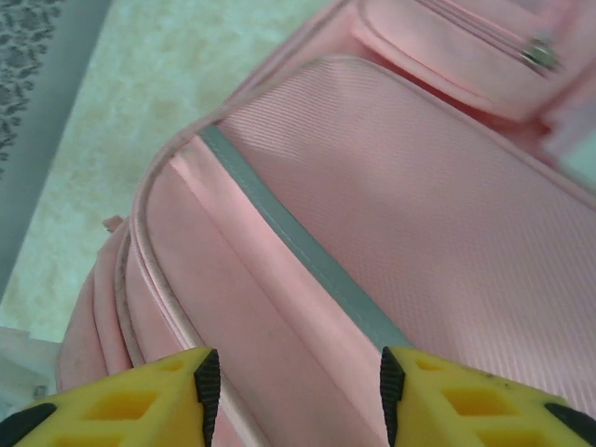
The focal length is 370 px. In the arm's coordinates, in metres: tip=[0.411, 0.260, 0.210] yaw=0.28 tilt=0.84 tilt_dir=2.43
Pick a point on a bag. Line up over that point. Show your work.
Bag: at (429, 204)
Spot straight below the gripper: (440, 329)
Error right in the picture: about 0.017 m, after correcting for the viewing angle (in raw pixels, the point is left of the landing spot)
Error up in the picture: about 0.065 m
Picture right, in the arm's axes = (cos(yaw), sin(yaw)) = (cos(0.28), sin(0.28)) = (0.961, 0.276)
Picture up, in the arm's axes = (-sin(yaw), cos(yaw)) = (-0.276, 0.961)
Move = error right * picture right + error up * picture up = 0.017 * (0.961, 0.276) + 0.065 * (-0.276, 0.961) = (-0.002, 0.067) m
Target = tip + move = (0.411, 0.260) + (-0.002, 0.067) = (0.409, 0.327) m
Length of the move = sqrt((-0.002)^2 + 0.067^2) = 0.067 m
Lined up already (within 0.02 m)? 0.067 >= 0.02, so no
